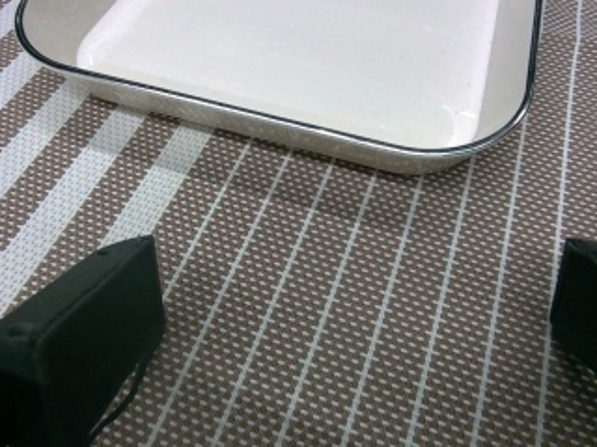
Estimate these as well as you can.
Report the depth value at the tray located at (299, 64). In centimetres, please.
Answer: Its depth is about 13.4 cm.
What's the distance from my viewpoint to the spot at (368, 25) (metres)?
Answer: The spot at (368, 25) sits about 0.141 m away.
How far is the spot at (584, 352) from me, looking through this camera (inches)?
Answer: Roughly 3.1 in.
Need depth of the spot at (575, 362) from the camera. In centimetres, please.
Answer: Close to 8.8 cm.
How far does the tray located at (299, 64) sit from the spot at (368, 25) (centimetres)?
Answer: Close to 3.1 cm.
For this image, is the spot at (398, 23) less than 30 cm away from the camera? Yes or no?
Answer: yes
